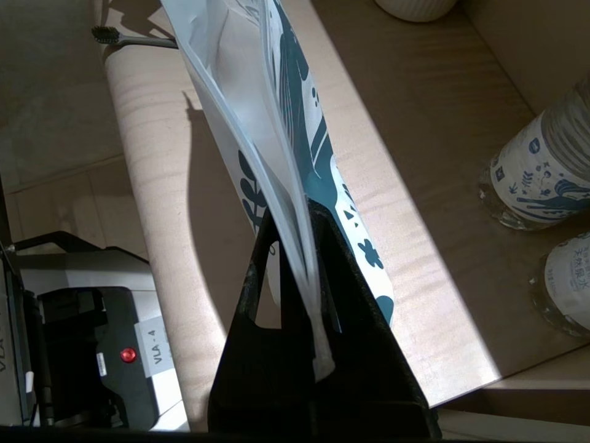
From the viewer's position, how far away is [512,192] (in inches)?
11.64

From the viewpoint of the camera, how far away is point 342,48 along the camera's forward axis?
380 millimetres

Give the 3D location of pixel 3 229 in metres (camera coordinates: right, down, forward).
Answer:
(-0.334, 0.009, 0.427)

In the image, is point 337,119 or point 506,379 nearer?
point 506,379

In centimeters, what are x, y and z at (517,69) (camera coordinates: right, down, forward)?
(20.4, -13.9, 38.1)

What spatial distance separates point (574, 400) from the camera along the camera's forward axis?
205 millimetres

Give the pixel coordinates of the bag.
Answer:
(261, 123)

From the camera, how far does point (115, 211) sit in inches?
42.06

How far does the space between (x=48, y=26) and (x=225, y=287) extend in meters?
1.480

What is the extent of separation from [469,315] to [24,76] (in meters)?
1.461

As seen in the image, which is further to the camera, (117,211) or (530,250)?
(117,211)

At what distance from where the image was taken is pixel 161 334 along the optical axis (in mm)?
730

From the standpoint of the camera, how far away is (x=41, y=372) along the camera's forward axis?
0.460 metres

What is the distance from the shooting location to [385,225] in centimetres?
31.4

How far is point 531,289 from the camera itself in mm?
303

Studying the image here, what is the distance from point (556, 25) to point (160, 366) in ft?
2.379

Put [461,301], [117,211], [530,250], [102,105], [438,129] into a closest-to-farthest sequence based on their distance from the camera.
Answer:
[461,301], [530,250], [438,129], [117,211], [102,105]

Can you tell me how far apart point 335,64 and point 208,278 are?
22.8 cm
